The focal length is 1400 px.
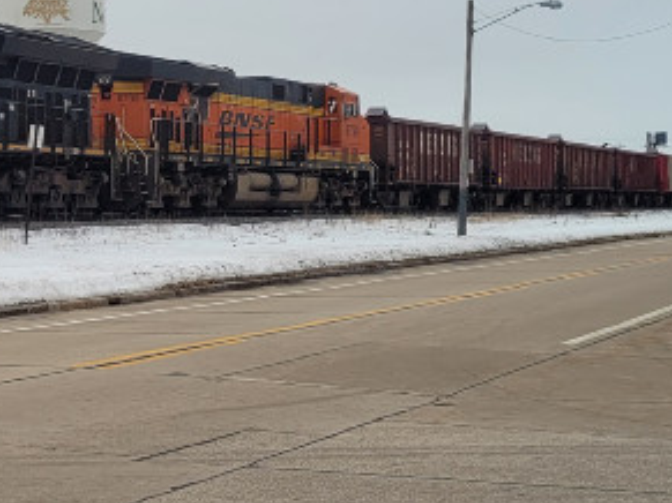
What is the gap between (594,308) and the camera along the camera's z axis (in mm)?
20882

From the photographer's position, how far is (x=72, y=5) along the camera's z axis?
6870 centimetres

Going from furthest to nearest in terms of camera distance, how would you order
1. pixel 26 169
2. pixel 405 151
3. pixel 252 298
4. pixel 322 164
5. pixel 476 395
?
pixel 405 151 → pixel 322 164 → pixel 26 169 → pixel 252 298 → pixel 476 395

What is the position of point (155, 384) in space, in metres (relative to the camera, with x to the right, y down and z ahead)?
(-1.47, 1.08, 11.39)

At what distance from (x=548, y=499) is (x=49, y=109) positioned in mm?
27124

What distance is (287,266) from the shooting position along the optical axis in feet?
86.2

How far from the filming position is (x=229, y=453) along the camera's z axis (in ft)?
27.7

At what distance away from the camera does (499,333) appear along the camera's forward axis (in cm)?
1671

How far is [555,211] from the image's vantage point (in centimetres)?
7208

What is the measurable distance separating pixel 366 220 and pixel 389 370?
3357 centimetres

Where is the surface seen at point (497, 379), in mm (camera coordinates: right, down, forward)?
(1339, 1090, 12564)

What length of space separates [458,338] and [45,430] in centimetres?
777

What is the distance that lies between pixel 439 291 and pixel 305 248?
7.67 m

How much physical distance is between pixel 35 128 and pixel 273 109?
18576 mm

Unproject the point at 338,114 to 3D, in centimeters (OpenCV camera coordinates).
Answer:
(1, -488, 5028)

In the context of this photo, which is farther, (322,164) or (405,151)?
(405,151)

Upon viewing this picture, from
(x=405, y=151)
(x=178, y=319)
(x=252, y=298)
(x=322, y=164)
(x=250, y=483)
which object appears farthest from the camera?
(x=405, y=151)

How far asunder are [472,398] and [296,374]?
1704 mm

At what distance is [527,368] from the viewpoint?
1350cm

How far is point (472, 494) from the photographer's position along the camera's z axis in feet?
24.5

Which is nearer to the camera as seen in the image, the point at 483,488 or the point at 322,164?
the point at 483,488

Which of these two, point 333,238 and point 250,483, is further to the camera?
point 333,238

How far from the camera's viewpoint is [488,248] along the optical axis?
120 feet
